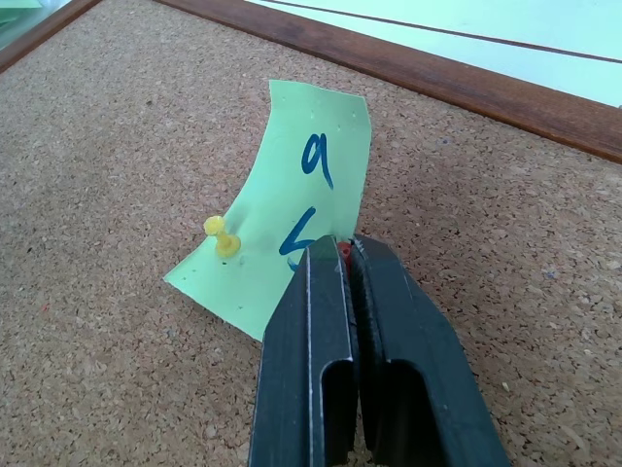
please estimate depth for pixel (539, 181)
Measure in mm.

It's about 112 millimeters away.

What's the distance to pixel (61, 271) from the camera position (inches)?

That's 5.3 inches.

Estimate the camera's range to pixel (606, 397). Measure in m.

Looks like 0.083 meters.

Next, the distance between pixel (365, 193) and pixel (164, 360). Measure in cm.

Around 7.9 centimeters, point to point.

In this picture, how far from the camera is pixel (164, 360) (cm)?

Depth: 10.9 centimeters.

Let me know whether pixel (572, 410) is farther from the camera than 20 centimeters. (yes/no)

no

